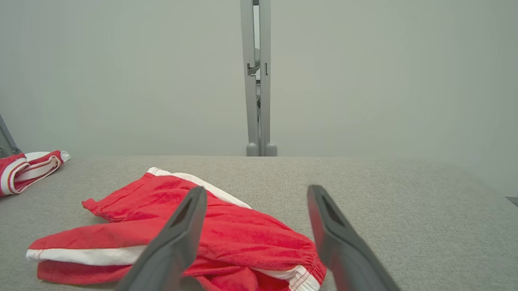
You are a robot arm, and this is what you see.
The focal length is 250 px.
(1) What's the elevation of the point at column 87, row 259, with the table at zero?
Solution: 3.5 centimetres
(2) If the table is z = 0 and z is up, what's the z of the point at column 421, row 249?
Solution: 0.0 centimetres
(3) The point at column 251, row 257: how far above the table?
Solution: 6.2 centimetres
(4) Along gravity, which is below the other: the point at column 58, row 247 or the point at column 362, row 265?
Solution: The point at column 58, row 247
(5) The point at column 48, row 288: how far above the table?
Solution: 0.0 centimetres
